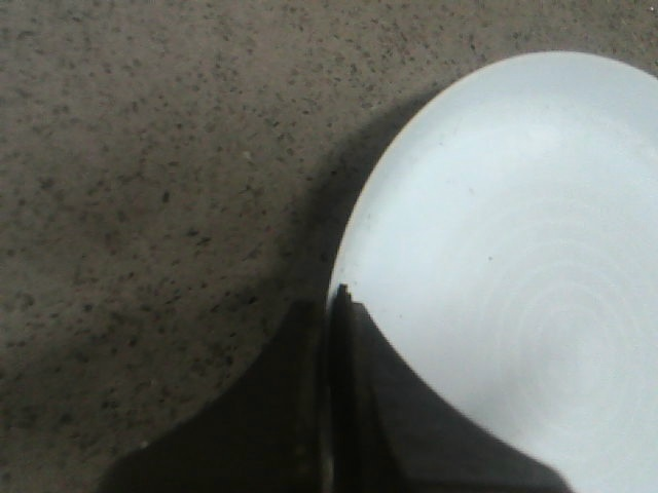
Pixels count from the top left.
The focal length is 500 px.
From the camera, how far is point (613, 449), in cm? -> 16.8 centimeters
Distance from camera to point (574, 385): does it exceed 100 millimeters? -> yes
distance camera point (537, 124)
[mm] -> 178 millimeters
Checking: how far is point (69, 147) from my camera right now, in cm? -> 15.2 centimeters
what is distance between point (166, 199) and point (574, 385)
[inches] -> 5.7 inches
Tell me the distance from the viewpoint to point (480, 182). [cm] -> 17.1 centimeters
